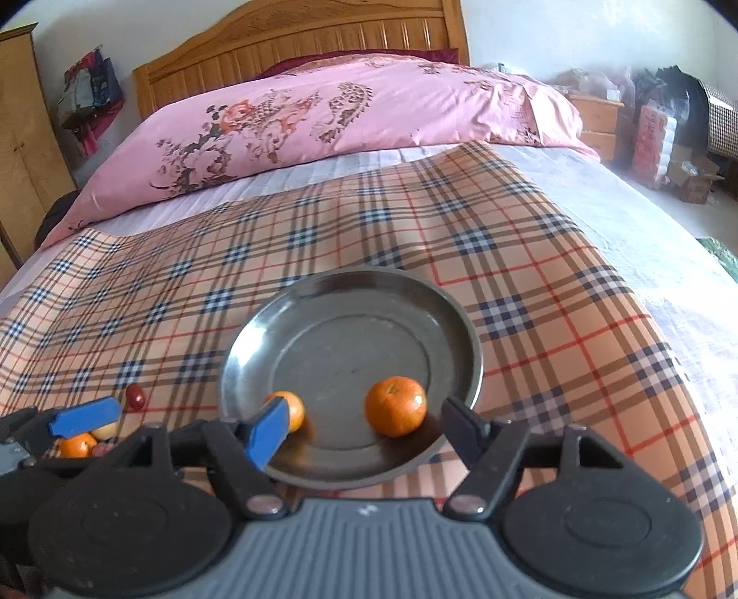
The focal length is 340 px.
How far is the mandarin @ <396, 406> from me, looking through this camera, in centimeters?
22.3 cm
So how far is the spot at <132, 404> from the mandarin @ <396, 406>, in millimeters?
258 mm
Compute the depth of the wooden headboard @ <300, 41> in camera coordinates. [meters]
1.370 m
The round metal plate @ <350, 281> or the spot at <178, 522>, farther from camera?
the round metal plate @ <350, 281>
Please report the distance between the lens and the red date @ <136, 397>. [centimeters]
27.8 cm
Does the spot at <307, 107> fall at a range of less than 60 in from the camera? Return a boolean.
true
